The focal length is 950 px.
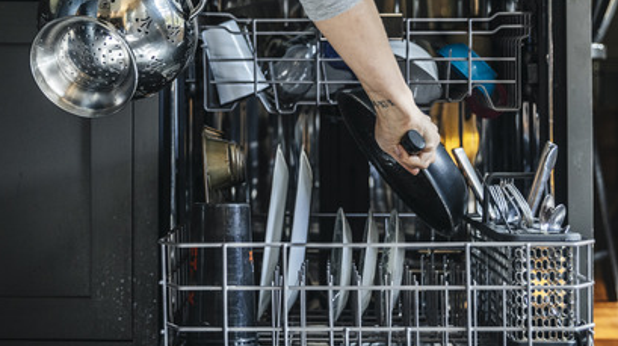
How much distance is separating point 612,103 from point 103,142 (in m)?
2.80

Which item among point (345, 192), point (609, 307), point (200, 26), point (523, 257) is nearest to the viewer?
point (523, 257)

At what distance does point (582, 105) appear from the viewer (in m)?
1.46

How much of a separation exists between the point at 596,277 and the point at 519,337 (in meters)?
1.71

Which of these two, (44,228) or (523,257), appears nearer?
(523,257)

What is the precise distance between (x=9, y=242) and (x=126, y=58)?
1.52 ft

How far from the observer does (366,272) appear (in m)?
1.23

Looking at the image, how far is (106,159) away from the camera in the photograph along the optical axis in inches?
58.5

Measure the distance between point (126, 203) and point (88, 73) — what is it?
33 cm

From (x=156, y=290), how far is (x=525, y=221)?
0.60 metres

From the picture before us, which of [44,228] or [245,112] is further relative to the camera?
[245,112]

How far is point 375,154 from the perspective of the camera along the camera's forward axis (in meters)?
1.26

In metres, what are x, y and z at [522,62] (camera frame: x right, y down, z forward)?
(0.32, -0.17, 1.47)

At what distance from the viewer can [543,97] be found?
1430mm

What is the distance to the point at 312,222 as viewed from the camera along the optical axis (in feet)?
5.98

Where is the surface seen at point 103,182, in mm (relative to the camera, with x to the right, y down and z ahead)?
(-326, 15, 1486)

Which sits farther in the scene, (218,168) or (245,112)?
(245,112)

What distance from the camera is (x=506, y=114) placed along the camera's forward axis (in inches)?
65.9

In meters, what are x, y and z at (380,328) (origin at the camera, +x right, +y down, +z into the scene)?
(0.08, 0.17, 1.06)

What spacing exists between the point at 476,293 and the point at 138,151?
1.96ft

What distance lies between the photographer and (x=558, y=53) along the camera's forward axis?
145 centimetres

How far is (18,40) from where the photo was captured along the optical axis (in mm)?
1468

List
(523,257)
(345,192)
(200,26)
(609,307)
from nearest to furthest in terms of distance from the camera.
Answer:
1. (523,257)
2. (200,26)
3. (345,192)
4. (609,307)
